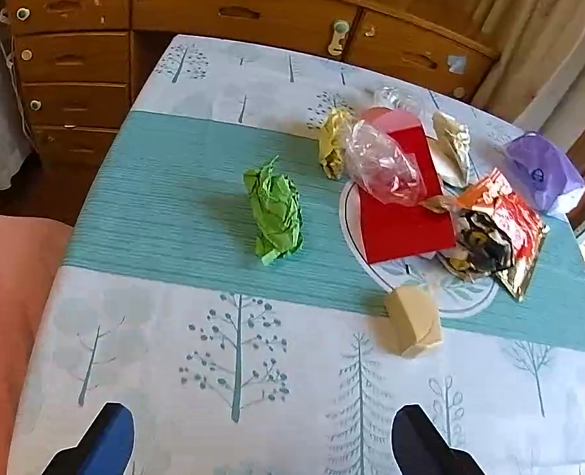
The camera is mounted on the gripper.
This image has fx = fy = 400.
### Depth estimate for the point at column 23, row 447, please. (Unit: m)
0.215 m.

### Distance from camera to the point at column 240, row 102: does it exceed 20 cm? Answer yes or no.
Yes.

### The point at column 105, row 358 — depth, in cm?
27.5 cm.

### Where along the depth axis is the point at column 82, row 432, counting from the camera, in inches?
9.3 in.

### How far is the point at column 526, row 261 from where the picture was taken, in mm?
438 mm.

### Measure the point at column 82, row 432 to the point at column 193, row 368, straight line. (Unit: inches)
3.9 in.

